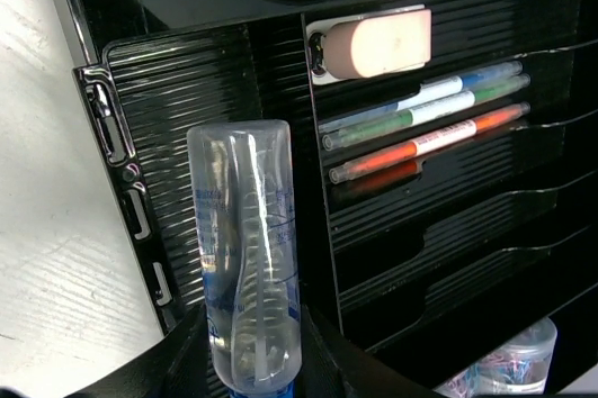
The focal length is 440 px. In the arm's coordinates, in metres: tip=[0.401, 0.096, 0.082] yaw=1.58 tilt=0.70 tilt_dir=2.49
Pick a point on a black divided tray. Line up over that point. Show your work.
Black divided tray: pixel (170, 97)
Going straight down, the gripper lands at: (254, 301)
Error right in the picture ≈ -0.003 m
Error up in the picture ≈ 0.065 m
Picture right, in the arm's axes = (cos(yaw), sin(yaw)) = (cos(1.58), sin(1.58)) = (-0.009, 1.000)
Picture up, in the arm's axes = (-sin(yaw), cos(yaw)) = (-1.000, -0.009)
Move = error right × picture right + error up × picture up = -0.003 × (-0.009, 1.000) + 0.065 × (-1.000, -0.009) = (-0.065, -0.004) m
New position = tip + move = (0.401, 0.096) + (-0.065, -0.004) = (0.336, 0.092) m
Distance to move = √((-0.065)² + (-0.004)²) = 0.065 m
Lined up already (within 0.02 m)? 0.065 ≥ 0.02, so no
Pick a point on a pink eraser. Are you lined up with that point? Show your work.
Pink eraser: pixel (374, 42)
Going straight down, the gripper lands at: (254, 301)
Error right in the picture ≈ 0.070 m
Error up in the picture ≈ 0.086 m
Picture right, in the arm's axes = (cos(yaw), sin(yaw)) = (cos(1.58), sin(1.58)) = (-0.009, 1.000)
Picture up, in the arm's axes = (-sin(yaw), cos(yaw)) = (-1.000, -0.009)
Move = error right × picture right + error up × picture up = 0.070 × (-0.009, 1.000) + 0.086 × (-1.000, -0.009) = (-0.087, 0.069) m
New position = tip + move = (0.401, 0.096) + (-0.087, 0.069) = (0.314, 0.165) m
Distance to move = √((-0.087)² + 0.069²) = 0.111 m
Lined up (within 0.02 m)? 0.111 ≥ 0.02, so no
